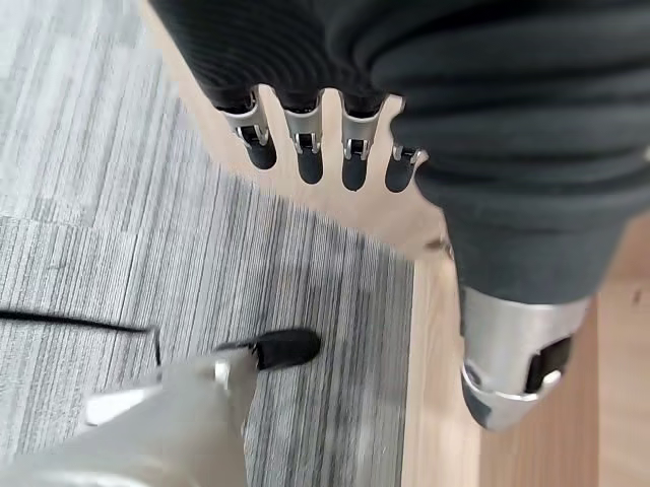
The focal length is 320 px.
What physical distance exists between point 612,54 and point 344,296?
1.845 feet

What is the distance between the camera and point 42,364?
49.8 centimetres

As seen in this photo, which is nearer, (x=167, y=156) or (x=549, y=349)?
(x=549, y=349)

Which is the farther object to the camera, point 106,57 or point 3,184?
point 106,57

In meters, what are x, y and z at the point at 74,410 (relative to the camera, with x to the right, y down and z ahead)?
(-0.403, 0.233, 0.495)

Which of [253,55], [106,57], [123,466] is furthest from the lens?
[106,57]

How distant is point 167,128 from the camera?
0.589 metres

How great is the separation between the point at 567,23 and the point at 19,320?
712 mm

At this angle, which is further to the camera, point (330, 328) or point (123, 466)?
point (330, 328)

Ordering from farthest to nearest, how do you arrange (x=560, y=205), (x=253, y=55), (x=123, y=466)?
(x=123, y=466)
(x=253, y=55)
(x=560, y=205)

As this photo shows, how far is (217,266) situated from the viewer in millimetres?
564

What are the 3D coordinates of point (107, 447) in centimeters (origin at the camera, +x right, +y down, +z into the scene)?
(-8.7, 7.2, 12.2)

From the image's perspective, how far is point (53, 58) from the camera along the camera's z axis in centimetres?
57.9

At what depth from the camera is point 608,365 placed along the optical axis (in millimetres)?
559

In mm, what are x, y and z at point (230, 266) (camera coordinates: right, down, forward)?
(-183, 9, 567)

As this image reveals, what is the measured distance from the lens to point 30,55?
0.574m

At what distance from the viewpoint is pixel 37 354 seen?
49.9 cm

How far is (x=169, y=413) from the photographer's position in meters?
0.164

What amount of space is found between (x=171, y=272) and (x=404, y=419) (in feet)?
1.610

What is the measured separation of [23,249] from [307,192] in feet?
1.560

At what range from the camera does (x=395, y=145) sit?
0.146 meters

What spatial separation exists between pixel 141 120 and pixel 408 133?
0.679m

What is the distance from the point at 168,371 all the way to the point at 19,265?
0.473m
